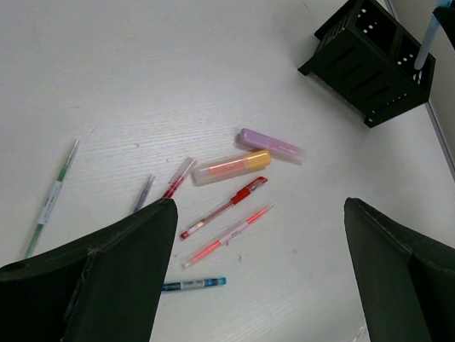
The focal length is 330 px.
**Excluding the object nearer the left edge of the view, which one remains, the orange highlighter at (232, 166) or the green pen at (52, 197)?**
The orange highlighter

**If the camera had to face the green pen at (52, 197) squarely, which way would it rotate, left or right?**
Left

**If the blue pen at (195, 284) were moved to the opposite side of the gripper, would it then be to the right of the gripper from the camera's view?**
Yes

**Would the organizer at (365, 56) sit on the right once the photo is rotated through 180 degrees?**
No

